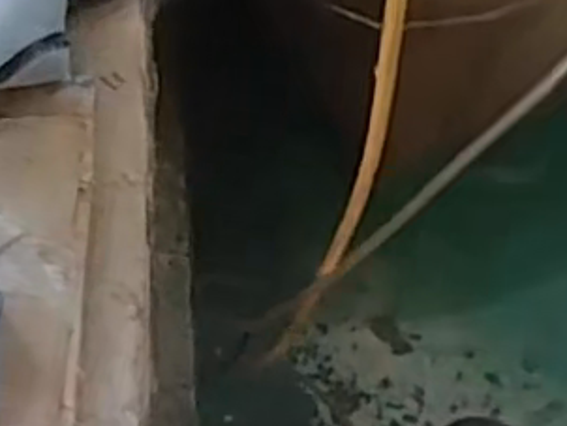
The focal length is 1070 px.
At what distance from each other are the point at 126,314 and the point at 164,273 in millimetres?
659

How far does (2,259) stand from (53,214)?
4.9cm

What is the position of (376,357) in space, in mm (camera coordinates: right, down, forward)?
(127, 201, 1514)

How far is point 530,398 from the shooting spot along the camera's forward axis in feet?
4.883

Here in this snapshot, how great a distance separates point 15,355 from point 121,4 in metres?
0.330

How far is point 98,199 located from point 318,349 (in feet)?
2.636

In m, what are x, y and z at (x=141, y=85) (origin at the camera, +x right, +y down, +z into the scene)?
(-0.115, -0.104, 0.862)

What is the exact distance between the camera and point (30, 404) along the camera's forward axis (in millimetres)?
680

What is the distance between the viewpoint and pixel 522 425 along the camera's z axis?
4.808 feet

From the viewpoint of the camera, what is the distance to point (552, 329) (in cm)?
153.7

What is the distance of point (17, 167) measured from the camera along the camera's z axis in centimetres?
76.9

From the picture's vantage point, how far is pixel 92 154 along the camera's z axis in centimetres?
76.8

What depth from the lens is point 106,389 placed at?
0.705 metres

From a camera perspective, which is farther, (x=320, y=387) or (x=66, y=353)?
(x=320, y=387)

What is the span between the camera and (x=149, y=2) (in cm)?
90.5

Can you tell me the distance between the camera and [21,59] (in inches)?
29.56

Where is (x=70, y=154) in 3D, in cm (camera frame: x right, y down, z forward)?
(-15.5, -4.2, 76.6)

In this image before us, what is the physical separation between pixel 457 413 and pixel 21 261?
2.910ft

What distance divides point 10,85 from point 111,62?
0.108 meters
